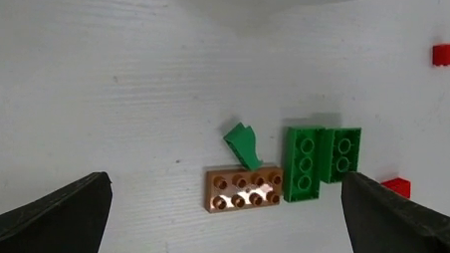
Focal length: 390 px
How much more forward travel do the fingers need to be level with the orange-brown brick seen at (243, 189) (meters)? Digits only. 0.08
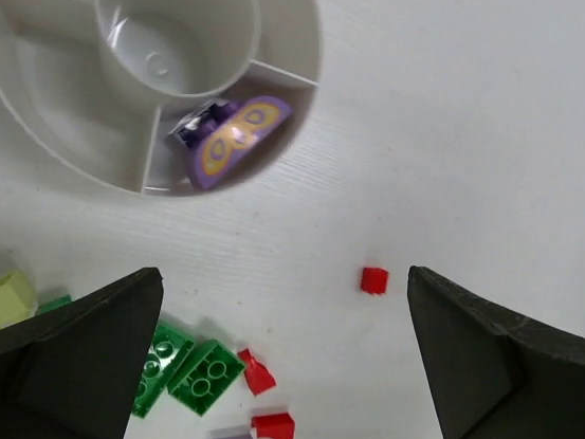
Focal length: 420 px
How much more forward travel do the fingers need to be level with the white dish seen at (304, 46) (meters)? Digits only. 0.13
